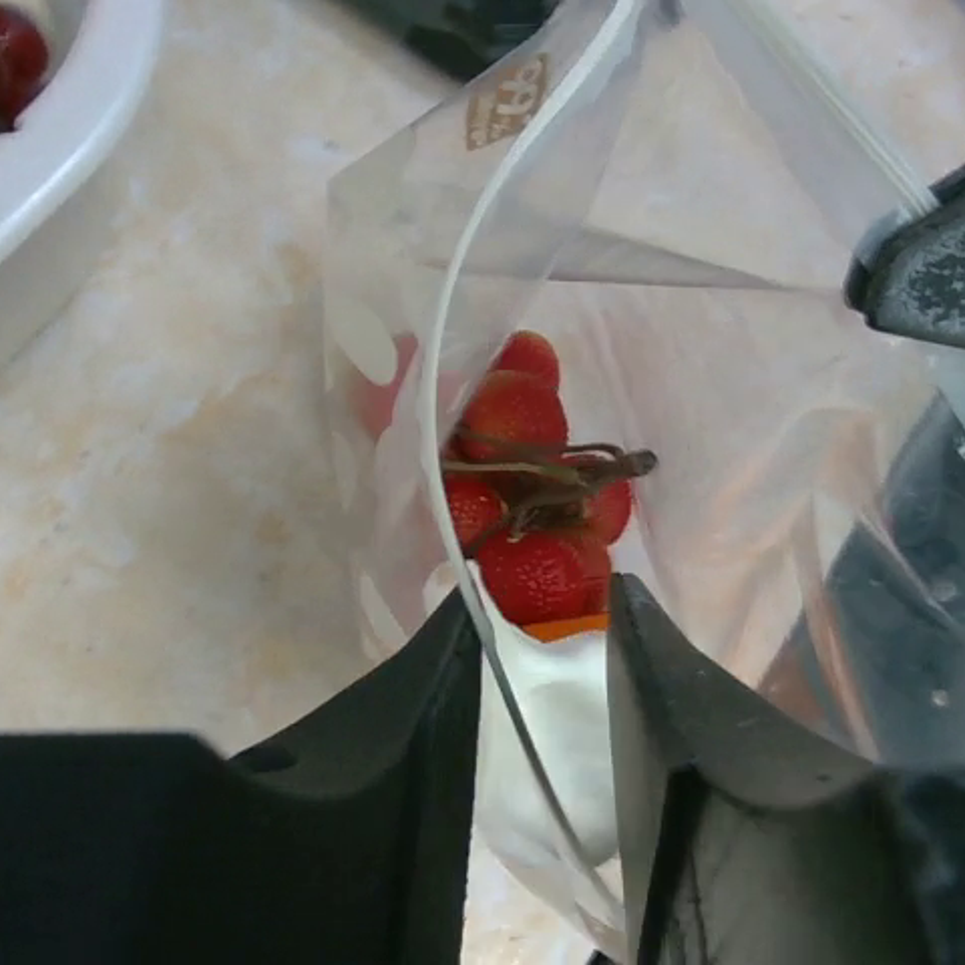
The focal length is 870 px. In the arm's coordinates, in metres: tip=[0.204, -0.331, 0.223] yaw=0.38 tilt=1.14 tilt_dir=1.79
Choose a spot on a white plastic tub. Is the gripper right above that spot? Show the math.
White plastic tub: pixel (7, 202)
Spot straight below the gripper: (376, 655)
Gap right in the picture: about -0.107 m
Gap up in the picture: about 0.088 m
Picture right, in the arm's axes = (cos(yaw), sin(yaw)) = (cos(0.38), sin(0.38)) = (0.929, 0.371)
Picture up, in the arm's axes = (-sin(yaw), cos(yaw)) = (-0.371, 0.929)
Move = gap right * picture right + gap up * picture up = -0.107 * (0.929, 0.371) + 0.088 * (-0.371, 0.929) = (-0.132, 0.042) m
New position = tip + move = (0.204, -0.331) + (-0.132, 0.042) = (0.072, -0.289) m
Distance to move = sqrt((-0.132)^2 + 0.042^2) = 0.139 m
Lined up (within 0.02 m)? 0.139 >= 0.02, so no
